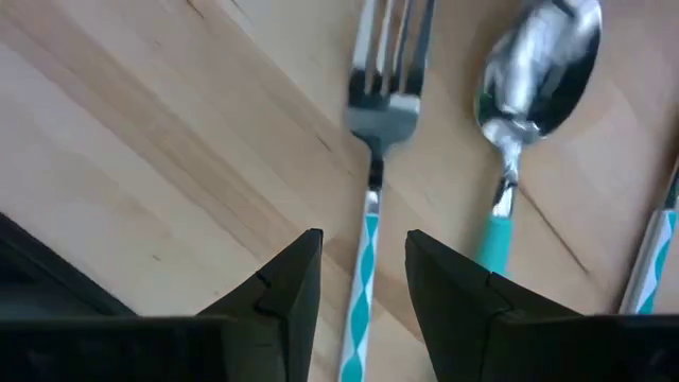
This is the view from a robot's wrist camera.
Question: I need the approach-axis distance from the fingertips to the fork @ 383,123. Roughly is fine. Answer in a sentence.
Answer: Along the gripper's pointing direction, the fork @ 383,123 lies ahead of the fingertips by 4 centimetres.

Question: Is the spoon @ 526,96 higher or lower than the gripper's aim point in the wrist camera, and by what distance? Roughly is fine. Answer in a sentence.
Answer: In the wrist view, the vertical jog that puts the tool tip in line with the spoon @ 526,96 is 4 centimetres up.

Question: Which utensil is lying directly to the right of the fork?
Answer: The spoon.

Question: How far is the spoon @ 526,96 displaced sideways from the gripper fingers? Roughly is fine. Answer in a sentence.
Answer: The side-to-side move that centers the gripper on the spoon @ 526,96 is 6 centimetres right.

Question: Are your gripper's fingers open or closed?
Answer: The gripper's fingers are open, with a gap between them.

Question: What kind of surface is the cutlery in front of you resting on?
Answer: It is resting on a light brown wooden surface.

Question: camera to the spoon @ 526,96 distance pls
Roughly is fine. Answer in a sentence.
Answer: Looking through the camera, the spoon @ 526,96 is about 12 centimetres away.

